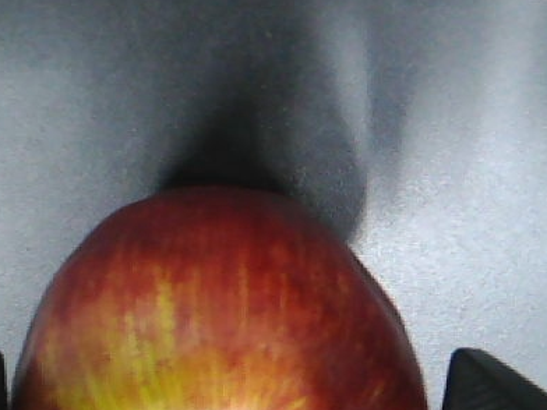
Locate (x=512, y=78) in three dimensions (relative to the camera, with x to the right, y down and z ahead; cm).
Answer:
(4.9, -2.6, 14.9)

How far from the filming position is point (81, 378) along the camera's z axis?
0.097 meters

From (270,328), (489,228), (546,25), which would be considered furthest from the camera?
(489,228)

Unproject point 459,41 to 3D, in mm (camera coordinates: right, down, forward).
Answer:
(37, -33, 146)

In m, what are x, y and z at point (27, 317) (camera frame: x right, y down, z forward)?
(-0.066, 0.030, 0.182)

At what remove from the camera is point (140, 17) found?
14.6 cm

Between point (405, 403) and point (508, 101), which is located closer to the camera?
point (405, 403)

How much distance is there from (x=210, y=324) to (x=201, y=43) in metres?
0.072

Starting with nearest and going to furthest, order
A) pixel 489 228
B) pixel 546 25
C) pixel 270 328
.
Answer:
pixel 270 328 → pixel 546 25 → pixel 489 228

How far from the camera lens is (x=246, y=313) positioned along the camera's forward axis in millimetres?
98

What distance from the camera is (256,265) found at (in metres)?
0.103

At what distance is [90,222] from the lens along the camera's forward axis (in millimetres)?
168

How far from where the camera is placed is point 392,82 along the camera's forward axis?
0.493 feet

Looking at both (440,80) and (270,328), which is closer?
(270,328)

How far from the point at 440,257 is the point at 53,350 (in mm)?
99

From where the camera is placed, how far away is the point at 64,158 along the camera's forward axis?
0.161 m

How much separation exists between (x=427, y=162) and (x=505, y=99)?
0.020 metres

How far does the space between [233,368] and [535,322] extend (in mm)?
107

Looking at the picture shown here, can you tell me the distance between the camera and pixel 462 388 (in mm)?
114

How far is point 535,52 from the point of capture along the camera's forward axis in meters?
0.147

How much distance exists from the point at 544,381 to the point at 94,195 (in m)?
0.124

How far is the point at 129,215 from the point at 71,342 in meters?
0.027
